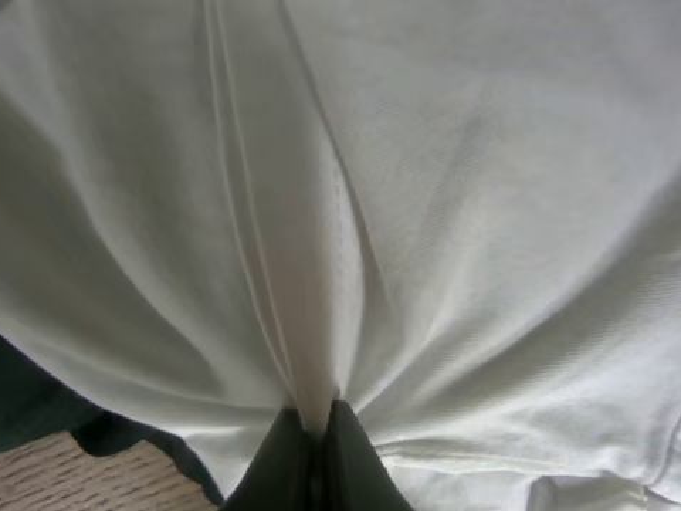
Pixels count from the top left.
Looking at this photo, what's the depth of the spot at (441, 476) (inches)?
about 4.7 in
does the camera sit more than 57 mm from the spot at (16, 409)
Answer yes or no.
yes
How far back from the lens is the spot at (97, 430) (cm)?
about 11.3 cm
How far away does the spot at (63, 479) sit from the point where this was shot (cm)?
about 12.4 cm
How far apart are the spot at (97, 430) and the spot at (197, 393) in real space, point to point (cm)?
about 3.7 cm
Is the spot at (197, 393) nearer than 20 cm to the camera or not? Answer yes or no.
yes
